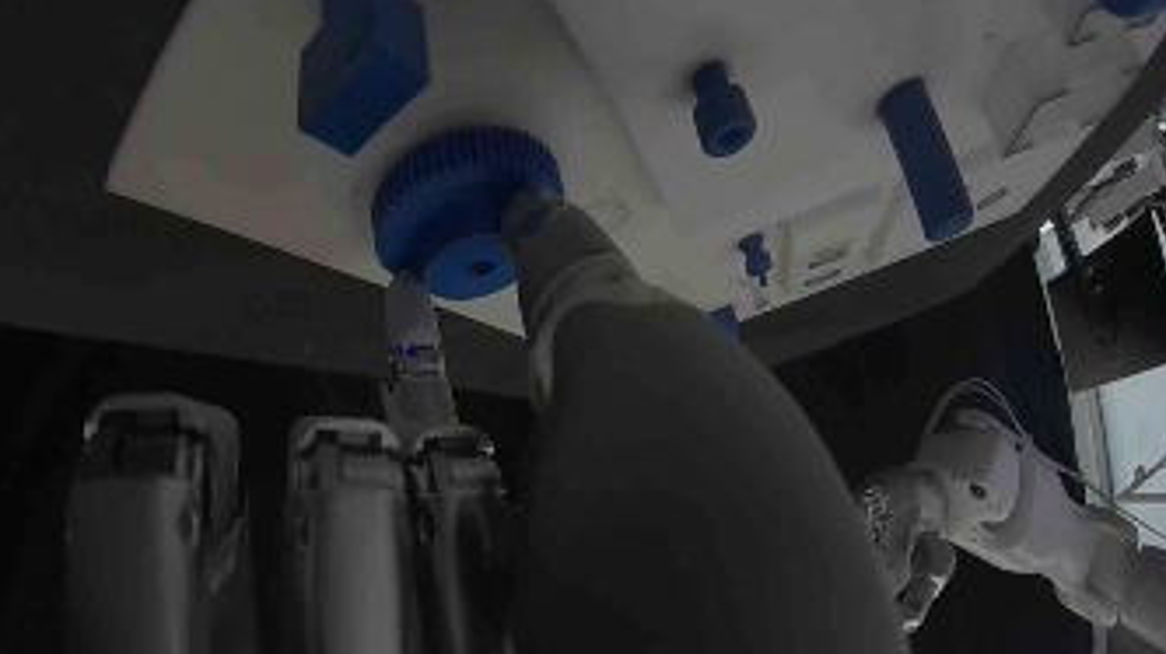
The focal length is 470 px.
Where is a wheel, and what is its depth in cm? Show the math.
Pixel: (470, 201)
Endpoints: (421, 277), (503, 127)
Size in pixels = sqrt((503 - 421)**2 + (277 - 127)**2) = 171 px
Physical size ~ 4.5 cm
Distance from the camera = focal length * physical size / size in pixels = 470 * 4.5 / 171 = 12.4 cm
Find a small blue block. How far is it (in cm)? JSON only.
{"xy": [362, 50], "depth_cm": 6.2}
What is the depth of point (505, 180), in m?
0.126
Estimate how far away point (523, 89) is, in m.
0.110
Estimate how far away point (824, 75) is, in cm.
9.6
